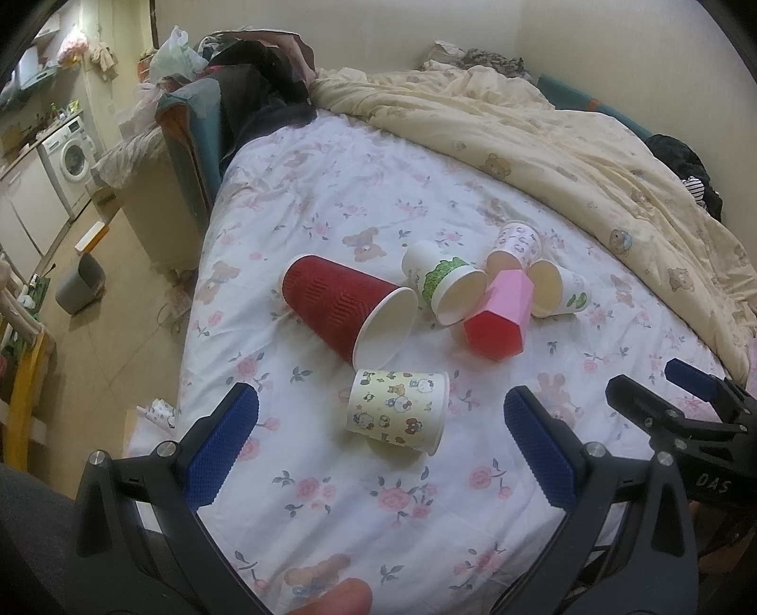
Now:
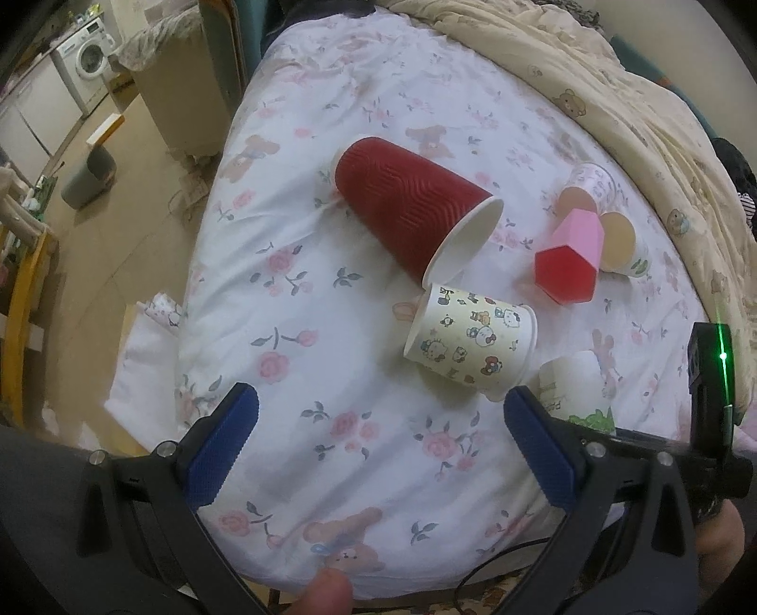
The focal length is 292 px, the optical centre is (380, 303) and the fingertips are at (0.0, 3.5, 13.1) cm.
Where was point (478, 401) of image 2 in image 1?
[424, 458]
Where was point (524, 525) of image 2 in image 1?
[497, 562]
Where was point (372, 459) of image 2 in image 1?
[333, 514]
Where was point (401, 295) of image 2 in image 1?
[344, 382]
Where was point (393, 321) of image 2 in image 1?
[340, 404]
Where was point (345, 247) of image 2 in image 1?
[297, 350]
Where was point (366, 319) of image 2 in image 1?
[318, 405]
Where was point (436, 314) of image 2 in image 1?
[360, 393]
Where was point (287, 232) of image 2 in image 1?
[251, 342]
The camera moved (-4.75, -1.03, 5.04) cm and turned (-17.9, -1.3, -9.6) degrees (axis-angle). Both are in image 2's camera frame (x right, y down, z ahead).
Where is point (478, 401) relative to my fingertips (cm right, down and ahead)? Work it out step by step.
In image 1: (424, 458)
Lens distortion: too large to triangulate
Depth by eye ≈ 20.5 cm
Right of the camera ≈ 7.5 cm
Down from the camera ≈ 7.4 cm
From the fingertips = (right, down, depth) − fingertips = (7.5, 7.4, 20.5) − (0.0, 3.5, 13.1) = (7.5, 3.9, 7.4) cm
Between the fingers? no
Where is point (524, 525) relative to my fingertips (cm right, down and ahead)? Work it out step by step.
In image 1: (497, 562)
Lens distortion: too large to triangulate
Depth by eye ≈ 15.9 cm
Right of the camera ≈ 11.5 cm
Down from the camera ≈ 17.6 cm
From the fingertips = (right, down, depth) − fingertips = (11.5, 17.6, 15.9) − (0.0, 3.5, 13.1) = (11.5, 14.1, 2.8) cm
Between the fingers? no
